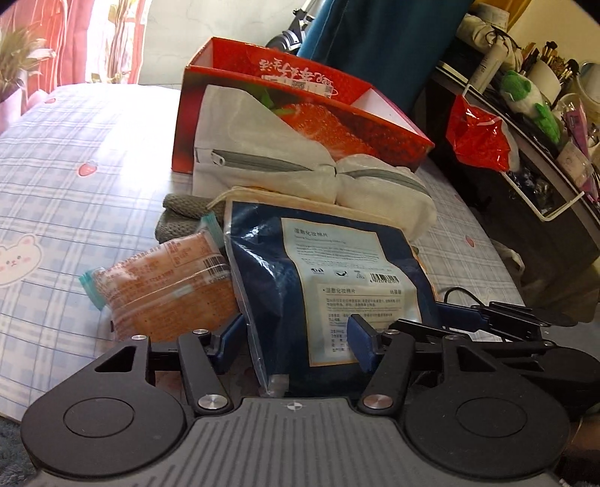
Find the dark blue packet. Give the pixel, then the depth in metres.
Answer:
(270,270), 0.164 metres

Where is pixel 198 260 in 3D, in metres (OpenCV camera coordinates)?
(-0.065, 0.005, 0.179)

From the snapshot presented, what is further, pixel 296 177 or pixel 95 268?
pixel 296 177

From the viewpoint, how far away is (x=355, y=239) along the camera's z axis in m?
0.224

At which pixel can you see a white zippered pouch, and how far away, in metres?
(263, 165), 0.234 metres

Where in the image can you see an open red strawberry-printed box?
(375, 124)

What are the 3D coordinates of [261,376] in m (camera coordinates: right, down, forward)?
(-0.017, 0.063, 0.133)

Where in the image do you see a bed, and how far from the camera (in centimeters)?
[75,150], 25.8 centimeters

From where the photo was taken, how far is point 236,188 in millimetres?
222

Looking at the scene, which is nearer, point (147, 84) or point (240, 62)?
point (240, 62)

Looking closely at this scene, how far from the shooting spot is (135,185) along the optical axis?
261 millimetres

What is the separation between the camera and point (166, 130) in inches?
13.55

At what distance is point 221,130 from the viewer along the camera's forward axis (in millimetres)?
223

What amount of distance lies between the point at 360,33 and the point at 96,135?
521mm

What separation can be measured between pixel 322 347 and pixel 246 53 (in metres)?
0.448

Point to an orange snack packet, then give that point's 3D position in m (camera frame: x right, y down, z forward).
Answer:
(169, 285), at (-0.079, 0.020, 0.162)

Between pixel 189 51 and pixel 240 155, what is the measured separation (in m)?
1.932

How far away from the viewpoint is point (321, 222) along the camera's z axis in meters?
0.227

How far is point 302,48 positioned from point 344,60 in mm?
103

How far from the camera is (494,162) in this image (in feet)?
1.395

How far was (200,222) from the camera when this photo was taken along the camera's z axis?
0.209m

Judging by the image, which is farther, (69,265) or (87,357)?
(69,265)
